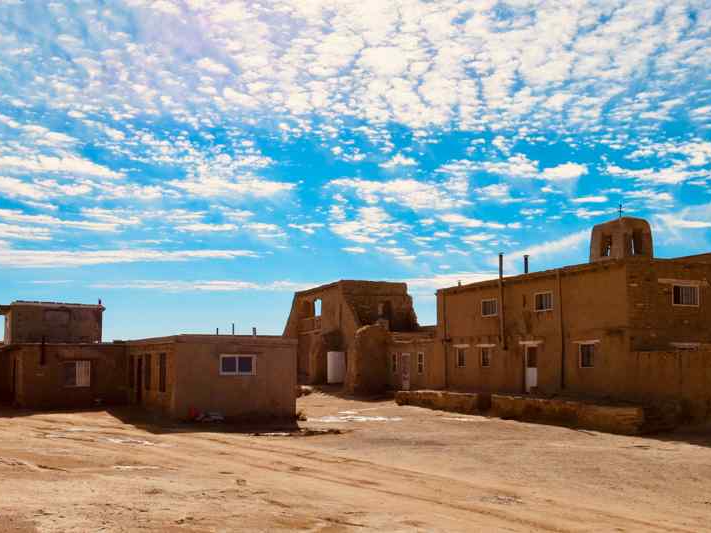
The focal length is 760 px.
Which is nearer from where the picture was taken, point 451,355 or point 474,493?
point 474,493

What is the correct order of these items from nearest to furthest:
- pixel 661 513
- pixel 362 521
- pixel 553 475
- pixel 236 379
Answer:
pixel 362 521 < pixel 661 513 < pixel 553 475 < pixel 236 379

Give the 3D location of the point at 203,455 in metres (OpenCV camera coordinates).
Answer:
(-3.47, 4.31, 17.35)

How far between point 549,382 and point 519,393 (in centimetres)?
174

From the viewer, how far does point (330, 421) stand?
27.3m

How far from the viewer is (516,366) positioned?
104 feet

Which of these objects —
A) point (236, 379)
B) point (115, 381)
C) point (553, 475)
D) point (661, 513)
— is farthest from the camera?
point (115, 381)

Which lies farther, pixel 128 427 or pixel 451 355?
pixel 451 355

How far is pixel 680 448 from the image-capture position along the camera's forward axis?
65.5 ft

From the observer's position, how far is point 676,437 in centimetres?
2180

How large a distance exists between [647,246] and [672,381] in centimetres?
1363

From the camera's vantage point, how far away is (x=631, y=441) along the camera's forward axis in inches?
844

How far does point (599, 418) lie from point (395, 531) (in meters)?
16.3

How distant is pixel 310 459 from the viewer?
17.5 metres

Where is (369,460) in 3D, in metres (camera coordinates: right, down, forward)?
(0.33, 4.57, 17.91)

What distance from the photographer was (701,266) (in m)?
27.9

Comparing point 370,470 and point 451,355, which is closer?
point 370,470

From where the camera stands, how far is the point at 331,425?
25779 millimetres

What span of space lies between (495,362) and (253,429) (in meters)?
13.0

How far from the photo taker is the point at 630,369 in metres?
25.5

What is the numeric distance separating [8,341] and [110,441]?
2216cm

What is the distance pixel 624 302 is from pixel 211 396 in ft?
47.5

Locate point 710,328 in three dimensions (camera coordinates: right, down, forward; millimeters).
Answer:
(13068, 2284, 28041)
